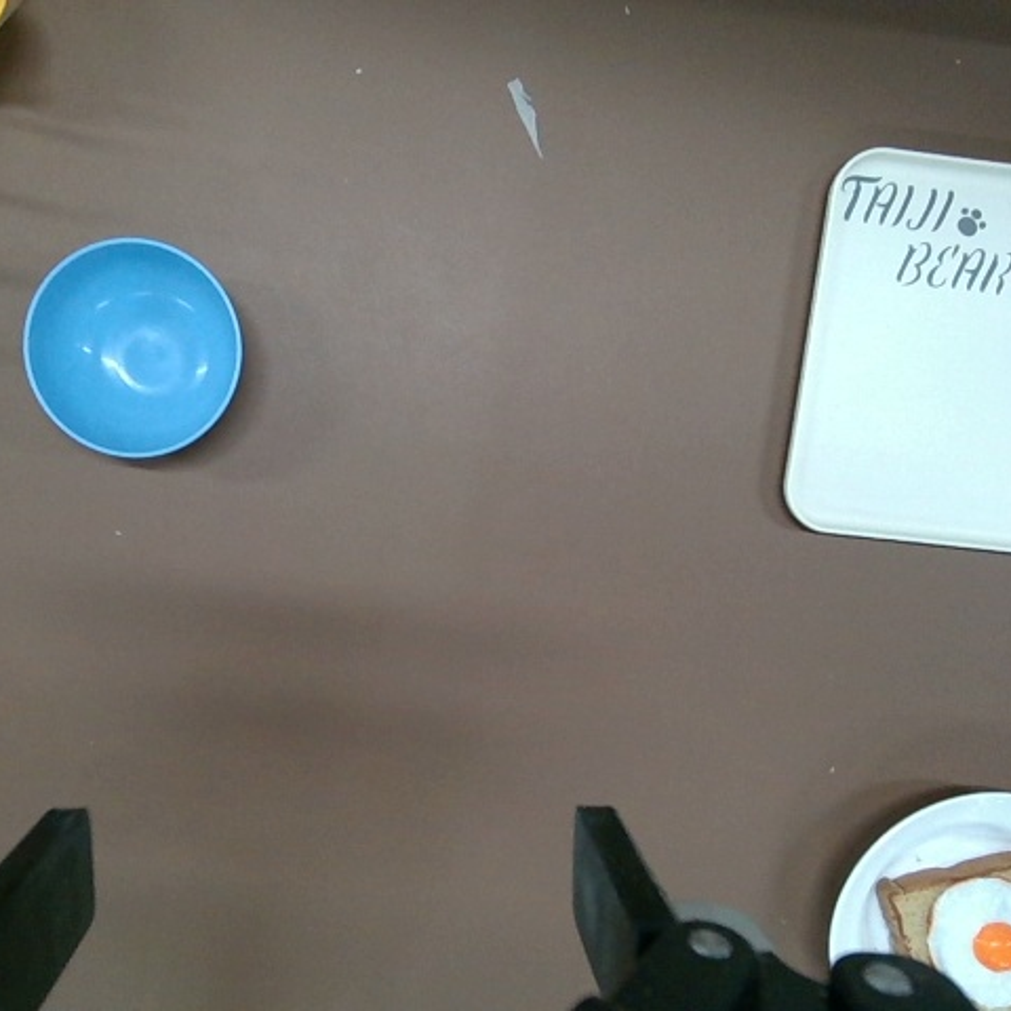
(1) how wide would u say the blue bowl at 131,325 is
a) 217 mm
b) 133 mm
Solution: b
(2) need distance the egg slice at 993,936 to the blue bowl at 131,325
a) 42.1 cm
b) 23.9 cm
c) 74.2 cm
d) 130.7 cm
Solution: c
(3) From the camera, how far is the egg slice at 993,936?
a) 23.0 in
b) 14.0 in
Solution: a
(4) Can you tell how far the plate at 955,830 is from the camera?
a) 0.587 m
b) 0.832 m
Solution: a
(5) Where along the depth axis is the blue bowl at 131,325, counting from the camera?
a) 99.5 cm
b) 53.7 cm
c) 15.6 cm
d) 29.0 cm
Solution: b
